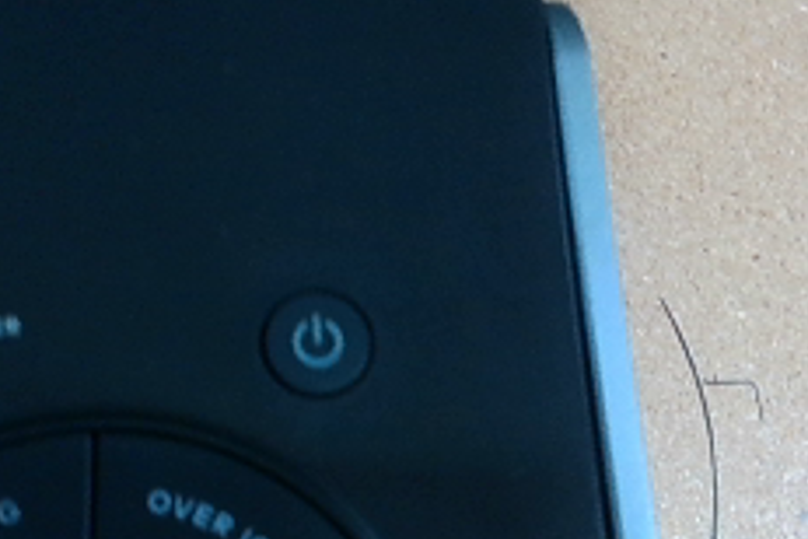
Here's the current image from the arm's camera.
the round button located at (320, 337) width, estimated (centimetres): 1
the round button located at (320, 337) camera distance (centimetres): 12
